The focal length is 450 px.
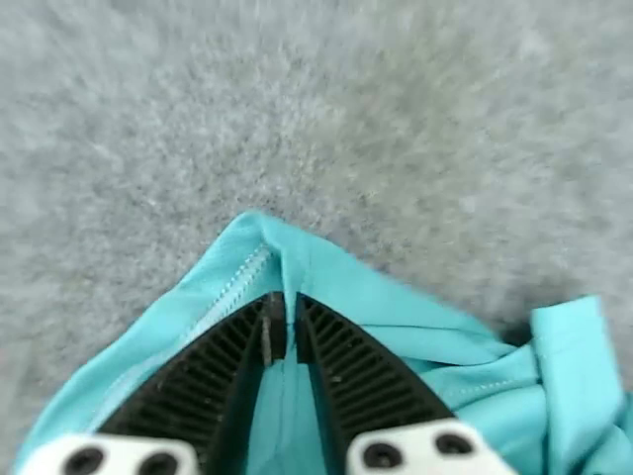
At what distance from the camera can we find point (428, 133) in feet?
0.547

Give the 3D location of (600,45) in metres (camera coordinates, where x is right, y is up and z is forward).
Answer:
(0.130, 0.083, 0.197)

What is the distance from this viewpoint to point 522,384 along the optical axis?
0.508 ft

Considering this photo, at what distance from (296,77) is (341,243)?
0.187 ft

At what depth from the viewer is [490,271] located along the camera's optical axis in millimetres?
182

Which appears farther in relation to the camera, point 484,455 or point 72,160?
point 72,160

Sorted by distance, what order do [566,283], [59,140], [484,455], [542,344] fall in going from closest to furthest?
[484,455], [59,140], [542,344], [566,283]

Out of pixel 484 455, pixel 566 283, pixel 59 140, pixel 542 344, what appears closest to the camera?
pixel 484 455

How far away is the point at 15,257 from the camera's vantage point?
0.394ft

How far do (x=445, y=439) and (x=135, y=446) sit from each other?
52mm

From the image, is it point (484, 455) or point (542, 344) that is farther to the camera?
point (542, 344)

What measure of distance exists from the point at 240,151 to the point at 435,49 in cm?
8.3

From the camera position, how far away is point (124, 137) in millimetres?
128

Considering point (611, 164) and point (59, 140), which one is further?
point (611, 164)

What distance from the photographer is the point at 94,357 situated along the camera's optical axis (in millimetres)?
122

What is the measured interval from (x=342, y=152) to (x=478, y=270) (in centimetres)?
7.5

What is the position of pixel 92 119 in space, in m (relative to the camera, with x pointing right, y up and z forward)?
(-0.058, 0.031, 0.124)

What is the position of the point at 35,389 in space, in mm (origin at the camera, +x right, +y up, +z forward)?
(-74, -43, 124)

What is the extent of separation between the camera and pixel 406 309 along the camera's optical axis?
146mm

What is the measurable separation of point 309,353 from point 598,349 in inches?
4.35

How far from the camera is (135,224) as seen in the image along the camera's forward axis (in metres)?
0.130

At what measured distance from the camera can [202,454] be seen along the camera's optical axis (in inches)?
2.99
